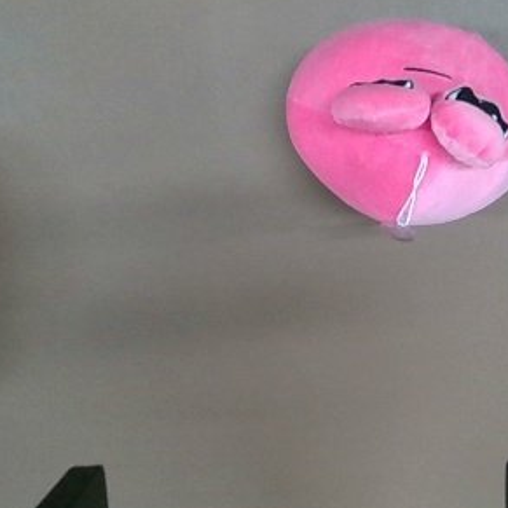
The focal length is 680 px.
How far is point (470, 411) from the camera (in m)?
0.652
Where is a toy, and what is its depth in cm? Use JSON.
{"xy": [409, 123], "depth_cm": 41.7}
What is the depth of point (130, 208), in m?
0.621
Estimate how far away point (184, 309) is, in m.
0.640
